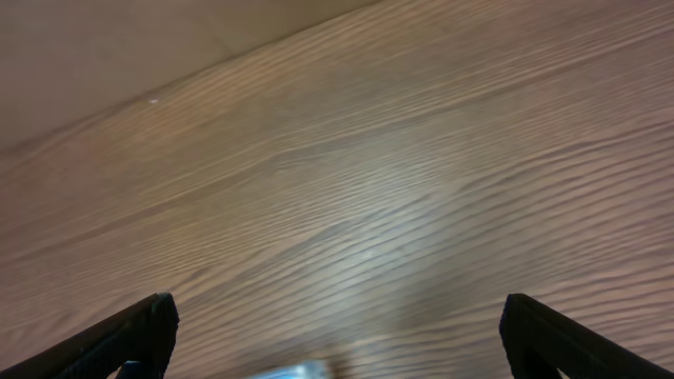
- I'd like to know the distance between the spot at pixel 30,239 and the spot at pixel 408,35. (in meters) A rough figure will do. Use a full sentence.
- The real-world distance between the spot at pixel 30,239 and the spot at pixel 408,35 is approximately 0.56 m.
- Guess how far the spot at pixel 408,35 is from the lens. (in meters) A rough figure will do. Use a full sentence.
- The estimated depth of the spot at pixel 408,35 from the camera is 0.41 m.
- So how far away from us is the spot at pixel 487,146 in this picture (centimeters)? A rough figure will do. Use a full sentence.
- Along the camera's viewing axis, the spot at pixel 487,146 is 36 cm out.
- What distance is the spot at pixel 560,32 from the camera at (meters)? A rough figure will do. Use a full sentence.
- In camera coordinates, the spot at pixel 560,32 has a depth of 0.38 m.
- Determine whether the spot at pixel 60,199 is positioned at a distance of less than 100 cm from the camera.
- Yes
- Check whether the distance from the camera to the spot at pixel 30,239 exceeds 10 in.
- Yes
